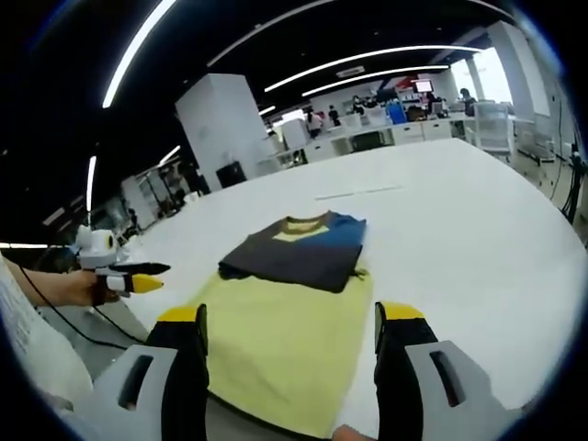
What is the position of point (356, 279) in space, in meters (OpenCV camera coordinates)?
(0.098, 0.087, 0.267)

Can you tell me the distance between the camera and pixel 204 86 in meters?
2.432

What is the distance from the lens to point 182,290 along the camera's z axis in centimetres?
41.1

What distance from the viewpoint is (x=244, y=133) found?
117.99 inches

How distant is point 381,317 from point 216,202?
1.231m

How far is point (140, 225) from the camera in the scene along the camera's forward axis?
5.397 metres

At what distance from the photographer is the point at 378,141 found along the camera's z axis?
2.893m

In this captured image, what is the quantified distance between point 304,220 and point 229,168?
2.577 metres

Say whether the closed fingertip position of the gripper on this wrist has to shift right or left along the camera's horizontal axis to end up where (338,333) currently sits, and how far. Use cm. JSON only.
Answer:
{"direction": "right", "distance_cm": 4.7}

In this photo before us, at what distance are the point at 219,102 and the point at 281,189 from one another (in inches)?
103.78

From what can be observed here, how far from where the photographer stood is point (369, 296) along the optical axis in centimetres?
23.5

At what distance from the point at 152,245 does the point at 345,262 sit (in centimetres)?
108.0

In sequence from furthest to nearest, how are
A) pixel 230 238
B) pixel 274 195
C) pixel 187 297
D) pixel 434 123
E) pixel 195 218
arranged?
pixel 434 123 → pixel 195 218 → pixel 274 195 → pixel 230 238 → pixel 187 297

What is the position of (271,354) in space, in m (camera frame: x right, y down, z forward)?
(-0.024, 0.168, 0.203)

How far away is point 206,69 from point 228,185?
2088 millimetres

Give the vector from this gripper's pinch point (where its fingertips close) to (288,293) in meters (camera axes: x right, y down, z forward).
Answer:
(-0.015, 0.061, 0.169)

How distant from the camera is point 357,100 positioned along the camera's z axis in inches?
205.74

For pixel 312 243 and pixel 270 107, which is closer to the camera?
pixel 312 243

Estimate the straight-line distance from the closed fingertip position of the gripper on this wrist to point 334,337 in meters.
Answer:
0.118

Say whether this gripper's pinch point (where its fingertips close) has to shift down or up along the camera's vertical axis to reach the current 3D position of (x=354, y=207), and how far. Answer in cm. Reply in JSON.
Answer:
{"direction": "up", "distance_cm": 9.1}

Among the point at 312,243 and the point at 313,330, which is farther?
the point at 312,243

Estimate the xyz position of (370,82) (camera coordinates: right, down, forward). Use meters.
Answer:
(2.709, -4.696, 4.933)

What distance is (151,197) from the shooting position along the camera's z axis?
18.952 ft

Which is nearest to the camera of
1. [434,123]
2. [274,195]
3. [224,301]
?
[224,301]

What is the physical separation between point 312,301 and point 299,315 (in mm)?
29

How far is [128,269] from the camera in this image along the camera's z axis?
25.2 centimetres
